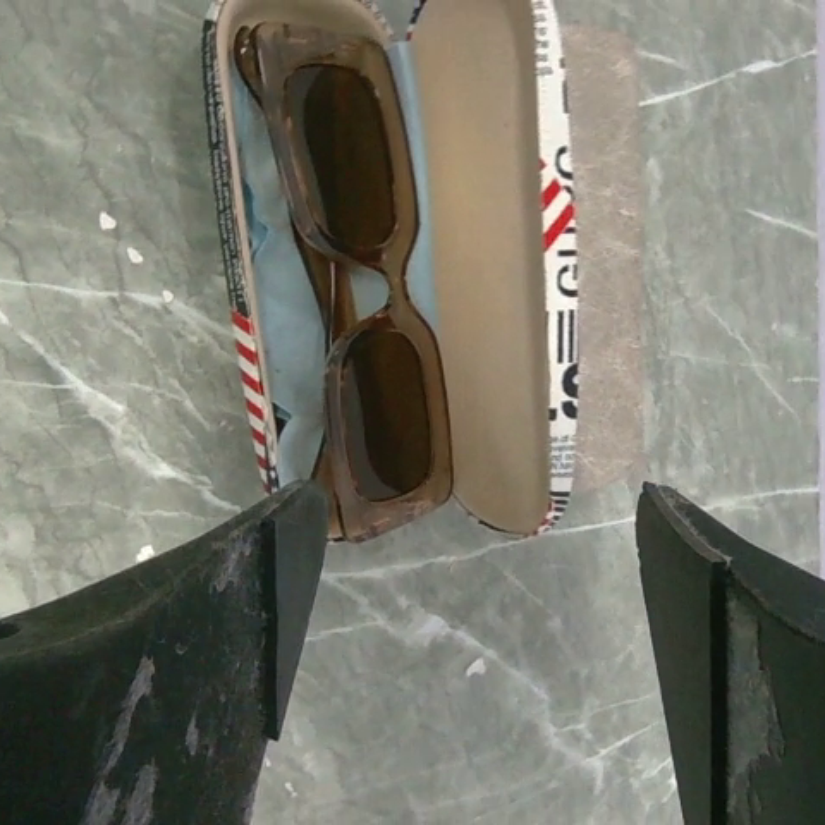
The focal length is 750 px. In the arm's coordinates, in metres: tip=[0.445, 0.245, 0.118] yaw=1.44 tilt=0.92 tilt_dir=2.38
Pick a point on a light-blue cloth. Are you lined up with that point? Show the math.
Light-blue cloth: pixel (291, 327)
Spot straight below the gripper: (317, 436)
Gap right in the image ≈ -0.005 m
Gap up in the image ≈ 0.031 m
Image right, in the arm's axes = (cos(yaw), sin(yaw)) = (cos(1.44), sin(1.44)) = (0.130, 0.991)
Image up, in the arm's axes = (-sin(yaw), cos(yaw)) = (-0.991, 0.130)
Move = gap right * image right + gap up * image up = -0.005 * (0.130, 0.991) + 0.031 * (-0.991, 0.130) = (-0.031, -0.001) m
New position = tip + move = (0.445, 0.245) + (-0.031, -0.001) = (0.414, 0.244) m
Distance to move = sqrt((-0.031)^2 + (-0.001)^2) = 0.031 m
Lined up (within 0.02 m)? 0.031 >= 0.02, so no
